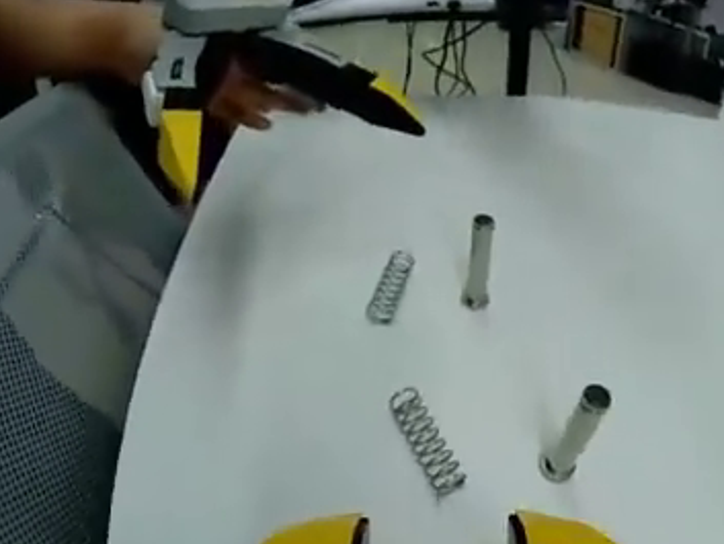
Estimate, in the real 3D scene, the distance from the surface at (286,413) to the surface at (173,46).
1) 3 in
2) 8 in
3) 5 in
2)
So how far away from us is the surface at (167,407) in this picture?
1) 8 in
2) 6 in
1)
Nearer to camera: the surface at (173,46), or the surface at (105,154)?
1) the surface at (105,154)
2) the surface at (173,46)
2)
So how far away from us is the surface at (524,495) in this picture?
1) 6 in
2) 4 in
1)
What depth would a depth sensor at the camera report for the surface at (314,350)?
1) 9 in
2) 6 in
1)
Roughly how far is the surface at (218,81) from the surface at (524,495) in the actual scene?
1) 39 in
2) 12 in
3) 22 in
2)
